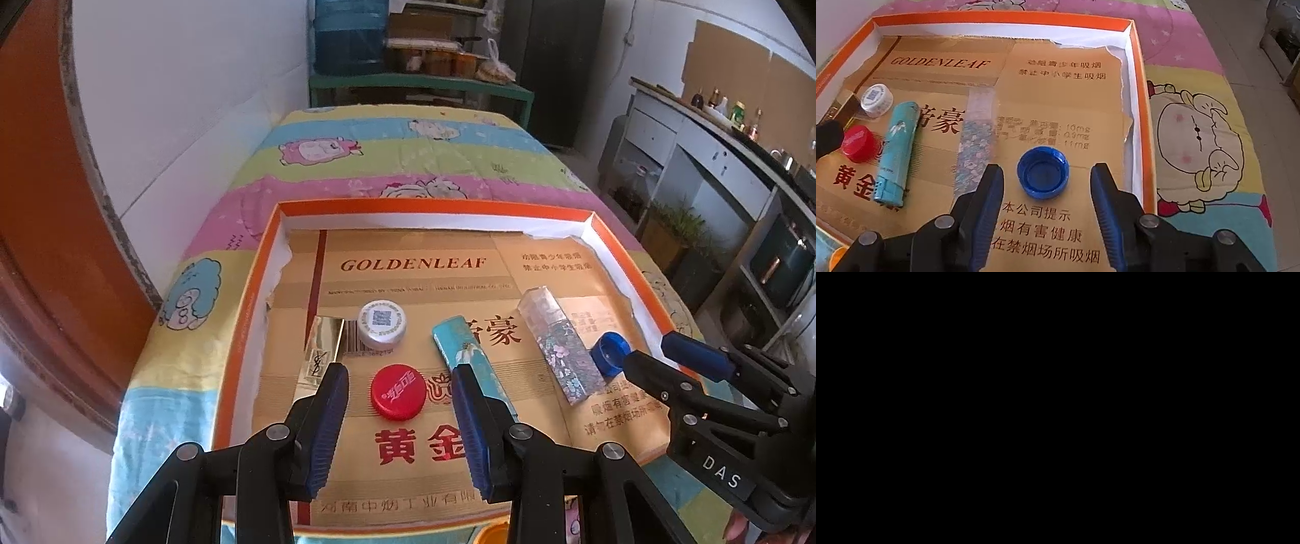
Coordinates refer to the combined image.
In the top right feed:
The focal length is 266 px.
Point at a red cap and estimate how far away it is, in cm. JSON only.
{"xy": [857, 141], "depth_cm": 16.3}
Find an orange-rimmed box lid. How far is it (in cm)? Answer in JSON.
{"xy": [1142, 121], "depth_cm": 16.1}
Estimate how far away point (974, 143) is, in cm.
15.4
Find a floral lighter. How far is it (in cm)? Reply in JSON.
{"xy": [977, 141], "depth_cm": 15.4}
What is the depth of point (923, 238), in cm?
6.5
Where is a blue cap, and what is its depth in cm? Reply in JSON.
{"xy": [1043, 171], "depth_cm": 15.6}
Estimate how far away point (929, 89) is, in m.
0.21
